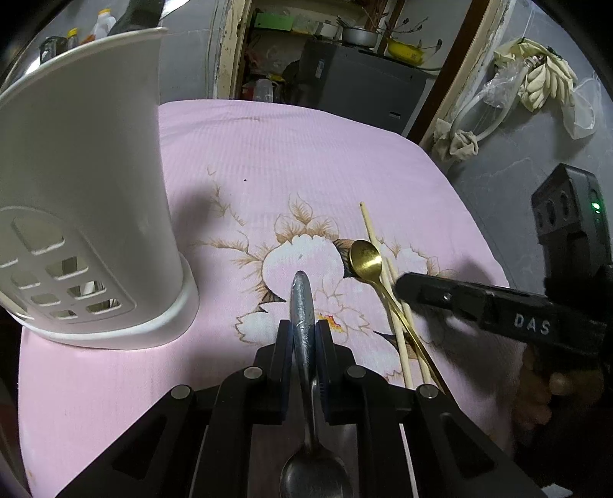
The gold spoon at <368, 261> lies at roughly 0.158m from the camera.
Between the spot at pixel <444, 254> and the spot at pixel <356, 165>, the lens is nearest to the spot at pixel <444, 254>.
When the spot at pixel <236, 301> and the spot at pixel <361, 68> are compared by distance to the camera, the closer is the spot at pixel <236, 301>.
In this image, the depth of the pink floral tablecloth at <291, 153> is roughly 0.218m.
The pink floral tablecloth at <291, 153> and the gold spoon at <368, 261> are 0.137m apart.
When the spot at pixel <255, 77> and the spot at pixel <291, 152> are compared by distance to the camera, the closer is the spot at pixel <291, 152>.
